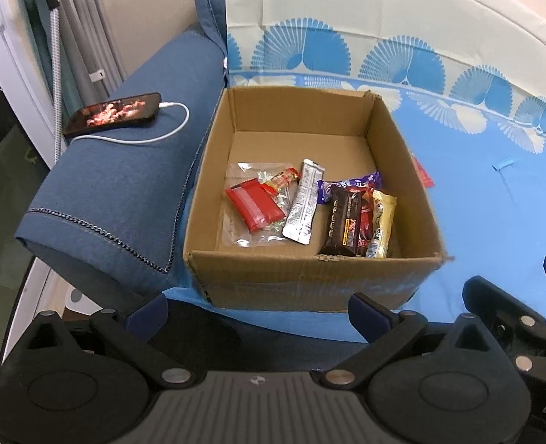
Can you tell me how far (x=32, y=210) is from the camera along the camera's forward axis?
255 mm

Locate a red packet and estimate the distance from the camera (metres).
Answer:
(254, 209), 0.393 metres

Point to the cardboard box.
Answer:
[307,276]

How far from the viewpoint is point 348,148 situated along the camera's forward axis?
0.514 metres

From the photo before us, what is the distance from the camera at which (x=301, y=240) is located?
385 millimetres

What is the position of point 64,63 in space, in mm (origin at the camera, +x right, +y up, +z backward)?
(-619, 483, -555)

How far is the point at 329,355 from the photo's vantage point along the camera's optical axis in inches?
13.16

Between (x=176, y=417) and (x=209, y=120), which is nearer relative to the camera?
(x=176, y=417)

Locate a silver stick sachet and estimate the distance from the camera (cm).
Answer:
[303,207], 41.1 cm

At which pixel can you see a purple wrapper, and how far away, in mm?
[357,181], 436 mm

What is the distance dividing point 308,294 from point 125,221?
0.233 meters

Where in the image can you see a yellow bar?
[381,220]

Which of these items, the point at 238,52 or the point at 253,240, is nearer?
the point at 253,240

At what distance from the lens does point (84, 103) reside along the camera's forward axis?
69.2cm

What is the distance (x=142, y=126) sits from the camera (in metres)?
0.360

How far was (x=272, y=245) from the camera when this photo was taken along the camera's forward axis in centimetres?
38.4

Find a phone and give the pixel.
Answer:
[114, 113]

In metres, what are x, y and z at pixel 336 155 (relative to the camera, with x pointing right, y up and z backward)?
(0.119, 0.124, -0.503)

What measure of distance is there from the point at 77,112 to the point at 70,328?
0.447 m

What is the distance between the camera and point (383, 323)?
0.333 feet

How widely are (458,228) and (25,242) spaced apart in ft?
2.257

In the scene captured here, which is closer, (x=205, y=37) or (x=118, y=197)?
(x=118, y=197)

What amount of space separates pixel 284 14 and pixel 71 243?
2.291ft
